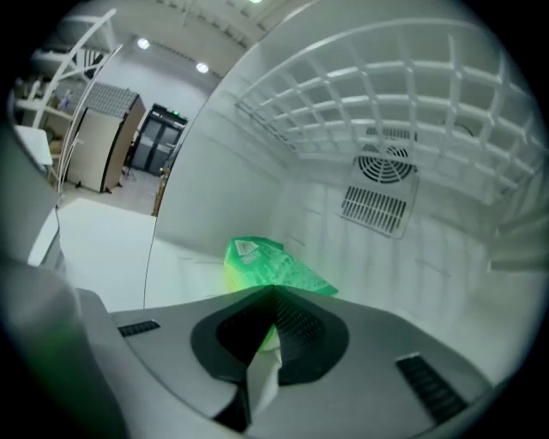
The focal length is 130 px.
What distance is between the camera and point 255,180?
224 millimetres

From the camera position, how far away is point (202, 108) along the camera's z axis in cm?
13.6

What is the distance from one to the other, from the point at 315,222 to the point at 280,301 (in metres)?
0.146

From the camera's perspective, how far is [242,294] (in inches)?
3.40

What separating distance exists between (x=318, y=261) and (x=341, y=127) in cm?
18.9

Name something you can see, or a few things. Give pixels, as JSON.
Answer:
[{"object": "green packet", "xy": [262, 261]}]

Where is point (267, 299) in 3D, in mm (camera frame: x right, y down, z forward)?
(-5, 63, 93)

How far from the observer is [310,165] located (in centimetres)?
24.0

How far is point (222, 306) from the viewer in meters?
0.066

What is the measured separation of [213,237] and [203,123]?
179mm

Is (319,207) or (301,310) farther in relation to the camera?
(319,207)

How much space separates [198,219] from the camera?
188 millimetres

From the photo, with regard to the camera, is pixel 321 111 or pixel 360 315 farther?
pixel 321 111

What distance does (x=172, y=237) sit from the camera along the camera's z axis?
0.171 metres

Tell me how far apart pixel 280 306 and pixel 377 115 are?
19.8 cm

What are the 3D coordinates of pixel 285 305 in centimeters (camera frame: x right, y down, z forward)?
(0.9, 6.5, 8.7)

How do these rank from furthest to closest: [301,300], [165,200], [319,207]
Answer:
[319,207], [165,200], [301,300]

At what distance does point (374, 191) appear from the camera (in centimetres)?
15.3
